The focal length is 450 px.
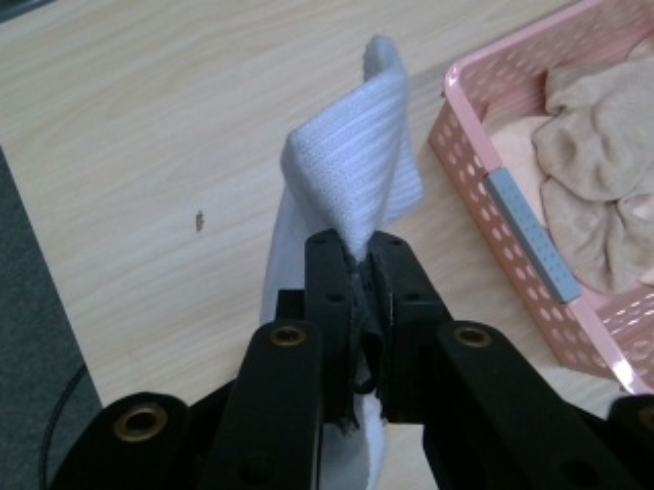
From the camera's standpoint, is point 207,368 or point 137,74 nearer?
point 207,368

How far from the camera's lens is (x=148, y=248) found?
31.6 centimetres

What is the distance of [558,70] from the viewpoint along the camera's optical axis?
1.076 feet

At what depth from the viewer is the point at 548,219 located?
1.047 feet

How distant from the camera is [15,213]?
958mm

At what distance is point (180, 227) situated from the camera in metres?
0.319

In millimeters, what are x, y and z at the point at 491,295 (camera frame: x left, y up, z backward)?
(-116, -35, -317)

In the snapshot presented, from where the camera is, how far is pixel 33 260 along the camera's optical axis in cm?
94.1

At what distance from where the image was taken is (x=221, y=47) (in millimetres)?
347

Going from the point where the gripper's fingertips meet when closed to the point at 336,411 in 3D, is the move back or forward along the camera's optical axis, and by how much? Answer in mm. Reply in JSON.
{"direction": "back", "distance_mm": 32}

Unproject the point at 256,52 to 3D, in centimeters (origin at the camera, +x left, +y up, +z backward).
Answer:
(5.6, 15.2, -34.7)

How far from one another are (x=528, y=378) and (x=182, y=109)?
0.330 m

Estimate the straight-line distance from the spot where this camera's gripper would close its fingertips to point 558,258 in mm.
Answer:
169

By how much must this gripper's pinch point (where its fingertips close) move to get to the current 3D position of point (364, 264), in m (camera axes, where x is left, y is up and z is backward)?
(-0.003, 0.003, -0.001)

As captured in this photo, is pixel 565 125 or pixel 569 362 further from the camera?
pixel 565 125

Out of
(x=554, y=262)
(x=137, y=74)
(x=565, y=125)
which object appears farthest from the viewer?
(x=137, y=74)

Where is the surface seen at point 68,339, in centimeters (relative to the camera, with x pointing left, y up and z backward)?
(54.6, -20.0, -91.5)

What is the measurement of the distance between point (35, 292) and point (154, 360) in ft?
2.650

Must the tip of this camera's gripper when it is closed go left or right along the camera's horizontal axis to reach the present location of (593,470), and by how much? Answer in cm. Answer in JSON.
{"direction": "right", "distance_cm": 2.2}

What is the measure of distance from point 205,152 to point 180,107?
4.2 cm

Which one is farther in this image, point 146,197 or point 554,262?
point 146,197

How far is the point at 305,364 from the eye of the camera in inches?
2.59

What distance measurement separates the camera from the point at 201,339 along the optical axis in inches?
12.00

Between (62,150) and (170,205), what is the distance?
95 mm

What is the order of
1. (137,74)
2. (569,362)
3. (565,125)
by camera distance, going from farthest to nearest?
(137,74) > (565,125) > (569,362)

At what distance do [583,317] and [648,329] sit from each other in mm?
116

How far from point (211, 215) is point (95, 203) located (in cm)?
8.7
